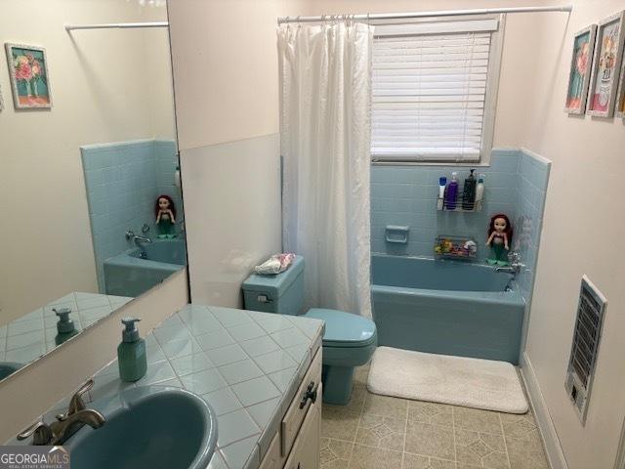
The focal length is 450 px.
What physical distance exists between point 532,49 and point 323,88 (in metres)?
1.53

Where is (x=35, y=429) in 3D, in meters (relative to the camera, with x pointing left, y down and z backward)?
(0.58, 0.41, -0.93)

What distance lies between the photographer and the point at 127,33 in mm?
1341

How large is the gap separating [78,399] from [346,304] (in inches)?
76.0

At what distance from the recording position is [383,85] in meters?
3.30

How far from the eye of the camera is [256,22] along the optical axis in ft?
7.39

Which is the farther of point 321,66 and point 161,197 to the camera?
point 321,66

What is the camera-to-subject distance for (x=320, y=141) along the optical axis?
2600mm

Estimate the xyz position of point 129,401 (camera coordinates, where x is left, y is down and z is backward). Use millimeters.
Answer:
(465, 423, -1132)

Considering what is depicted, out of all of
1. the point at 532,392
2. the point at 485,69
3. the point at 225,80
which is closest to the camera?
the point at 225,80

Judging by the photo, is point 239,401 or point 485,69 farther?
point 485,69

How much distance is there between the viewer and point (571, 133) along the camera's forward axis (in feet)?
6.82

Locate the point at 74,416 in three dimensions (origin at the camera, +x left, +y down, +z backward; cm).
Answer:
(49, 38, -93)

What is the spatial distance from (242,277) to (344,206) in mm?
793

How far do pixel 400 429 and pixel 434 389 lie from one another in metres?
0.40

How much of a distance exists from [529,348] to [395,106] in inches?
74.2

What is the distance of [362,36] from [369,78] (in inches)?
8.9

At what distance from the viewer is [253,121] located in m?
2.29

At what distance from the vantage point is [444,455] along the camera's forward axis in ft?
6.88

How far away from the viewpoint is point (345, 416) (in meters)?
2.38

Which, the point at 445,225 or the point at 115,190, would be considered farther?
the point at 445,225

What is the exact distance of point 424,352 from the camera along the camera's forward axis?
116 inches

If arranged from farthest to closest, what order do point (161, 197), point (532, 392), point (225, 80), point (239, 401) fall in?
point (532, 392) > point (225, 80) > point (161, 197) > point (239, 401)
